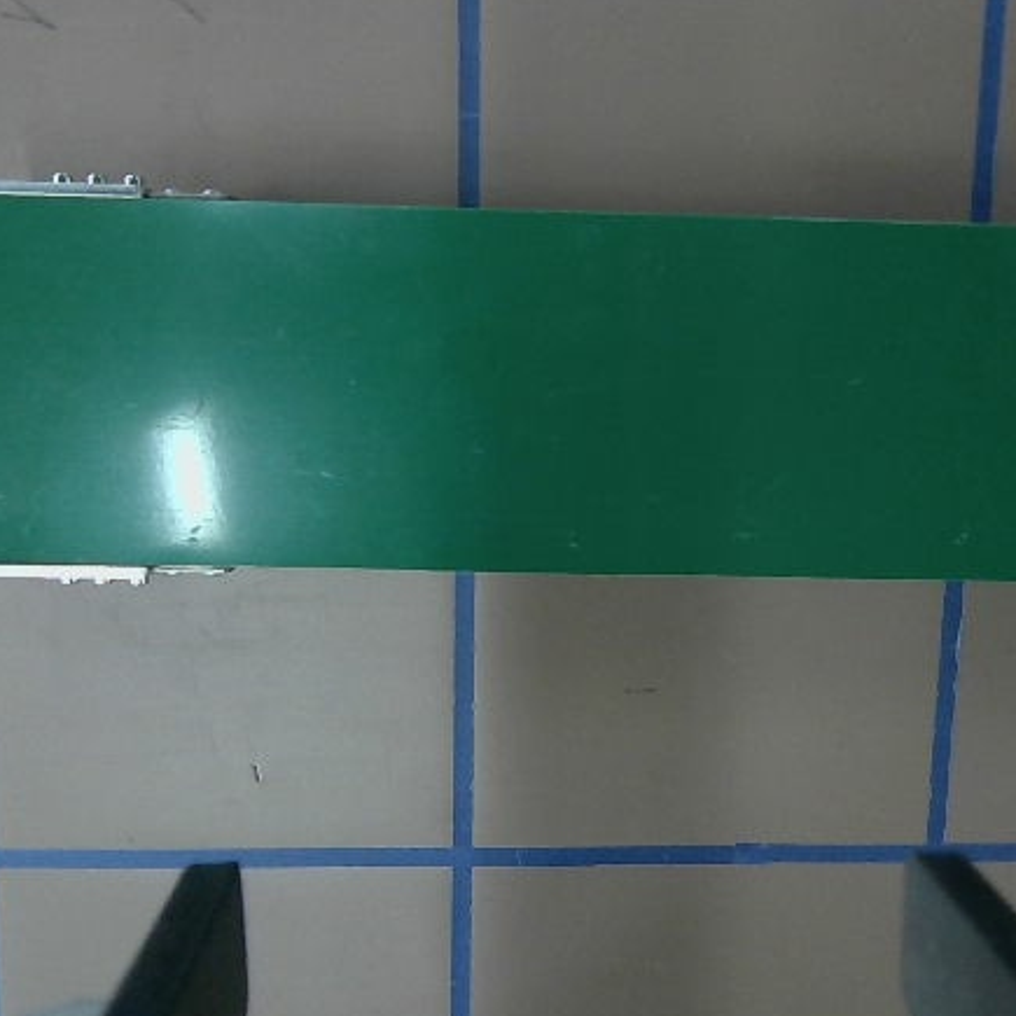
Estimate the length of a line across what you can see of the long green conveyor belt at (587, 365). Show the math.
Real size ≈ 14.6 cm
Edge pixels: (585, 570), (589, 215)
Apparent size = √((589 − 585)² + (570 − 215)²) = 355 px
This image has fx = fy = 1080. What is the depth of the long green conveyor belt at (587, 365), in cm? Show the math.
Depth = focal length × real size / apparent size = 1080 × 14.6 / 355 = 44.4 cm
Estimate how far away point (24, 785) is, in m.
0.533
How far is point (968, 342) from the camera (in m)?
0.448
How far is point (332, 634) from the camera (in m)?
0.527
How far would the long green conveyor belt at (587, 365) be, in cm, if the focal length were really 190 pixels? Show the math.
Depth = focal length × real size / apparent size = 190 × 14.6 / 355 = 7.8 cm
